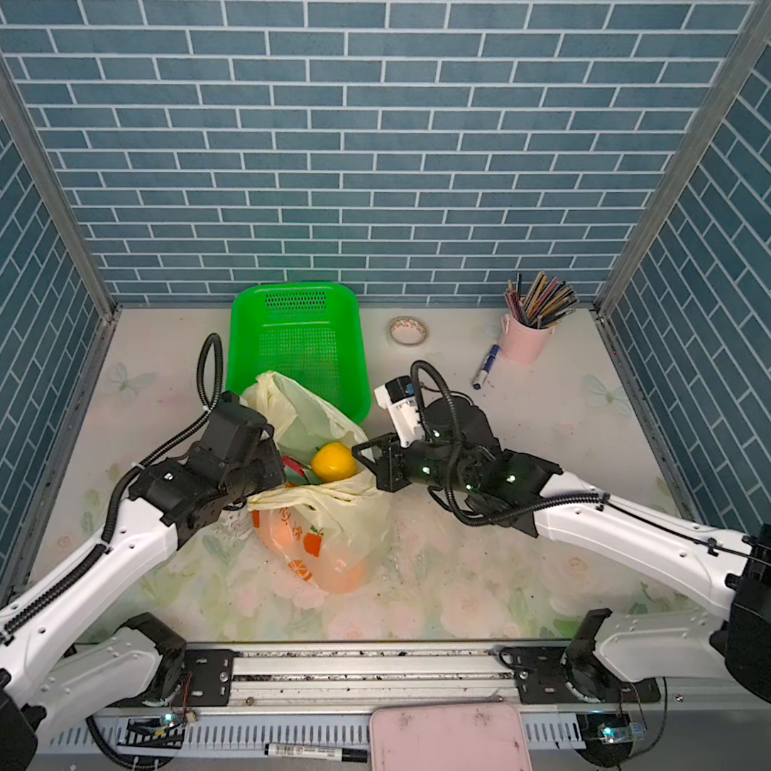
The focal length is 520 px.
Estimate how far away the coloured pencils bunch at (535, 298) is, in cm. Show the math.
Endpoints: (514, 320), (556, 277)
Physical span ≈ 12.0 cm
Span in the image = √((556 - 514)² + (320 - 277)²) = 60 px
Depth = focal length × physical span / span in the image = 520 × 12.0 / 60 = 104.0 cm
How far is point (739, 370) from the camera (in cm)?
86.2
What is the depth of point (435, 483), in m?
0.667
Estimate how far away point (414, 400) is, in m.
0.693
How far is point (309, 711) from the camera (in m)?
0.731
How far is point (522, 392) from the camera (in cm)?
108.8
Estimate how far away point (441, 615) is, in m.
0.812
